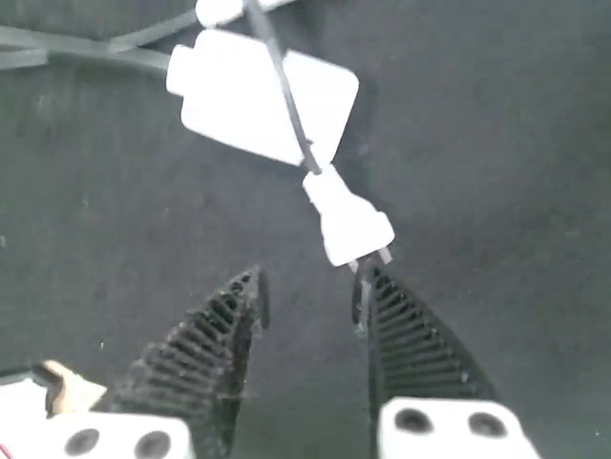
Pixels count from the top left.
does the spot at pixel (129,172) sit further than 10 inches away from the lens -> no
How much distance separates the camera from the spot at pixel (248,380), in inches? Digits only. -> 8
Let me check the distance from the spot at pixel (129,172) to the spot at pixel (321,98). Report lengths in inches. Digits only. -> 3
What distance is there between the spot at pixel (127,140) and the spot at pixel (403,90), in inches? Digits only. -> 4
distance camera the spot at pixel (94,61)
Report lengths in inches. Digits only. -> 6
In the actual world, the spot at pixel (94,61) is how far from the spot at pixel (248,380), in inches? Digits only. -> 6
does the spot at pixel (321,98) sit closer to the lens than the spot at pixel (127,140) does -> yes
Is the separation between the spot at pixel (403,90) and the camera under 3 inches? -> no
